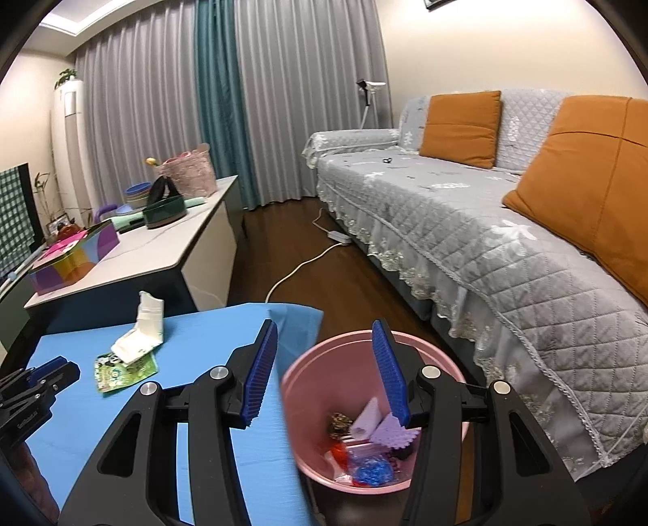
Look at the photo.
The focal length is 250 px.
I want to know how far the grey quilted sofa at x=466, y=227 is from the camera. Use cm. 41.6cm.
Does the camera see point x=233, y=381 from a shorter distance than the pink bin at x=307, y=372? Yes.
Is the carton at x=139, y=334 or is point x=300, y=179 the farther one from the camera? I think point x=300, y=179.
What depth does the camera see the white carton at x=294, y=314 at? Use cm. I'd need a view that shows the white carton, and this one doesn't.
In three-dimensional space, how far apart are point x=331, y=92 and point x=395, y=474? Use cm. I'd say 245.1cm.
what depth is point x=280, y=412 at
Use cm. Roughly 23.4cm.
